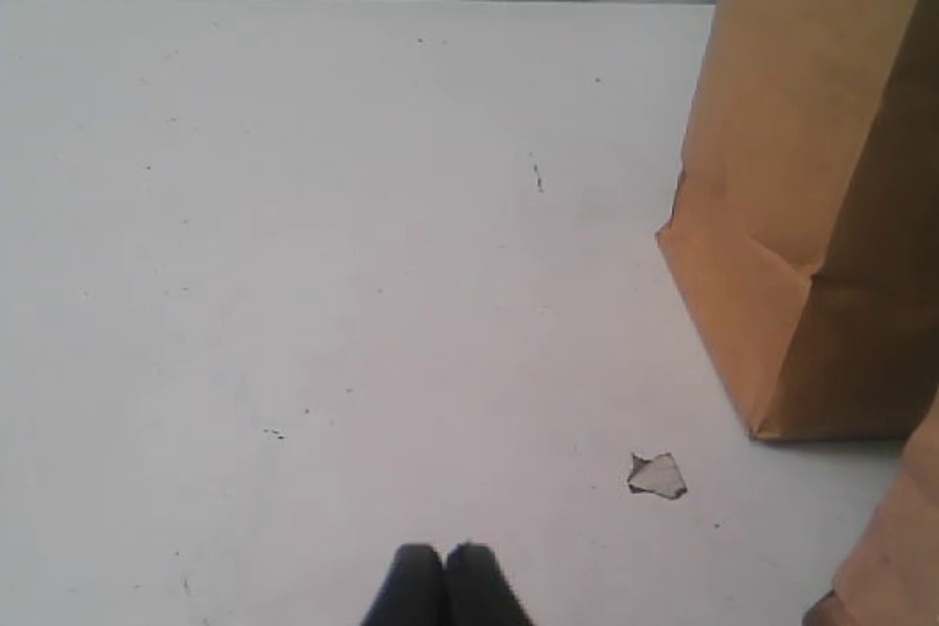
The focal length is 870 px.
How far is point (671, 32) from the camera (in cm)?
62.7
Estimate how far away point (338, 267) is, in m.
0.406
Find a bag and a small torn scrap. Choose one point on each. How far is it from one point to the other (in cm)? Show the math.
Bag: pixel (832, 204), depth ≈ 25.0 cm
Small torn scrap: pixel (656, 473), depth ≈ 31.3 cm
Offset across the image ≈ 9.0 cm
Depth offset = 31.3 - 25.0 = 6.3 cm
Total distance = √(offset across the image² + depth offset²) = √(9.0² + 6.3²) = 11.0 cm
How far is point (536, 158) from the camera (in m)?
0.487
